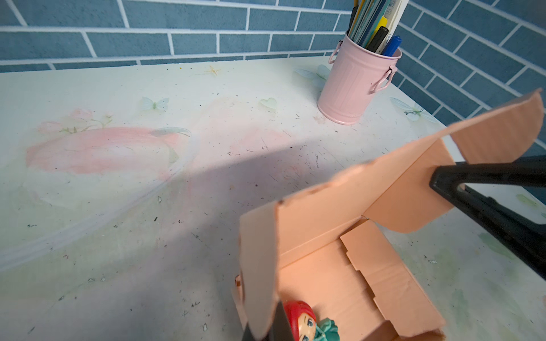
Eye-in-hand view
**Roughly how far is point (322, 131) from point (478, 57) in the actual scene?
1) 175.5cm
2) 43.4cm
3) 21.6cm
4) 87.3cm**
2) 43.4cm

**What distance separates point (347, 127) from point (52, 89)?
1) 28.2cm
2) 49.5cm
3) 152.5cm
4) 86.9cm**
2) 49.5cm

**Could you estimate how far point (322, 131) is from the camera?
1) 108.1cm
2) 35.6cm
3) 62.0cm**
2) 35.6cm

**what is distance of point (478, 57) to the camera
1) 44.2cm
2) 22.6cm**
1) 44.2cm

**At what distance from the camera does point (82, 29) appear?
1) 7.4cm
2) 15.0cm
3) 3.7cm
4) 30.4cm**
4) 30.4cm

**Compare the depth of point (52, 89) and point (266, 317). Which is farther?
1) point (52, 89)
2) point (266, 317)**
1) point (52, 89)

